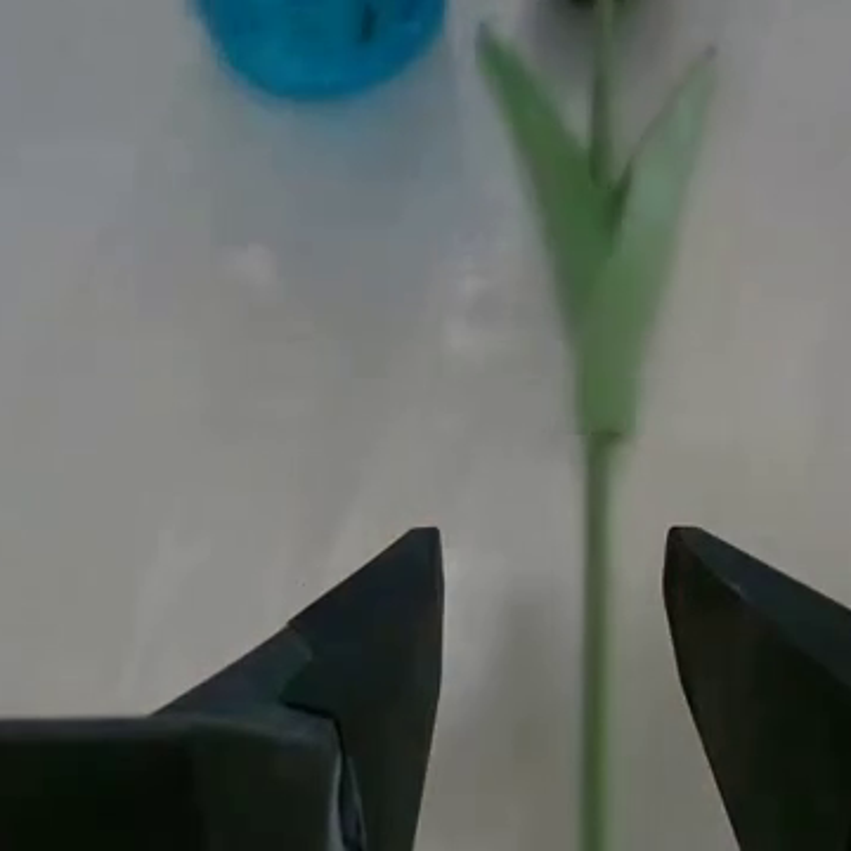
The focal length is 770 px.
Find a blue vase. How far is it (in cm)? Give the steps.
Position in the image: (320, 36)
Edge pixels: (221, 50), (426, 50)
Size in pixels = 426 - 221 = 205 px
Actual size ~ 5.2 cm
Depth = focal length * actual size / size in pixels = 770 * 5.2 / 205 = 19.5 cm
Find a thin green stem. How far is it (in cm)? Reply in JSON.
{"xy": [599, 589], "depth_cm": 15.8}
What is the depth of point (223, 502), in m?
0.17
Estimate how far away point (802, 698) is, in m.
0.07
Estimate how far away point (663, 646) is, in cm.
15.4
